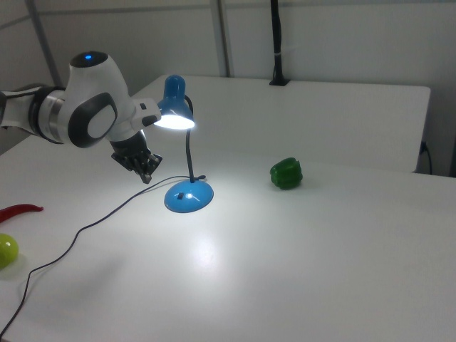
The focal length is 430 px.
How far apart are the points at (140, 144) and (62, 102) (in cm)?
21.1
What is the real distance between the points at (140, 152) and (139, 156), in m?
0.013
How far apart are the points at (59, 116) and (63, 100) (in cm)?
3.1
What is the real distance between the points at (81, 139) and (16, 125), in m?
0.129
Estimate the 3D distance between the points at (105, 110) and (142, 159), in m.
0.208
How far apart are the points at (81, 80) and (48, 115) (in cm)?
8.6
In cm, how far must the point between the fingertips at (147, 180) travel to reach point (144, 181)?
1.6
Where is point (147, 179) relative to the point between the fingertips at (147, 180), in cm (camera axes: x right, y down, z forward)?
0.4, -0.4, -2.0
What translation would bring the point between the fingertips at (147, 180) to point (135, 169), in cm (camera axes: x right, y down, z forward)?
-2.0, -2.8, -4.6
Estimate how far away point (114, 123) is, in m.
0.864
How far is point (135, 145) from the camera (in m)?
0.930
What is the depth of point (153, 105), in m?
0.917
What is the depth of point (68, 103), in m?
0.762
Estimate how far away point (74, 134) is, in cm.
76.3
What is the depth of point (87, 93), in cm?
77.3
